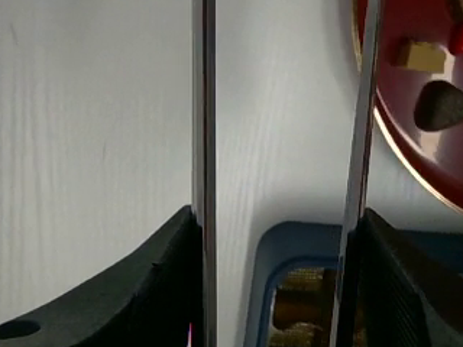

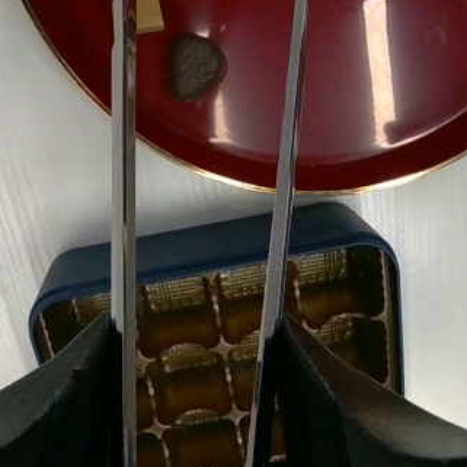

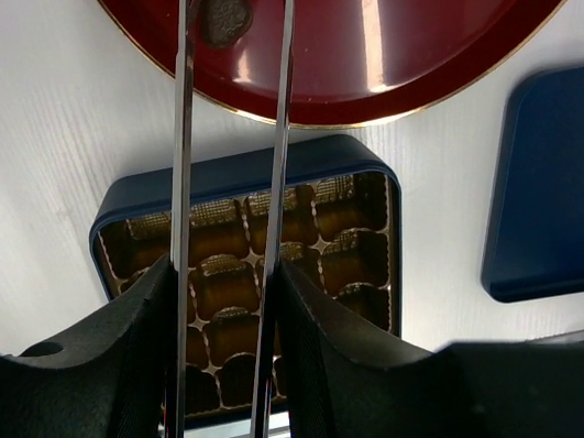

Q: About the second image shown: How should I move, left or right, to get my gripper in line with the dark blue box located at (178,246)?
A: left
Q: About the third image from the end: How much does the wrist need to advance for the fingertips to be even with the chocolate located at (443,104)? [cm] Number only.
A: 15.5
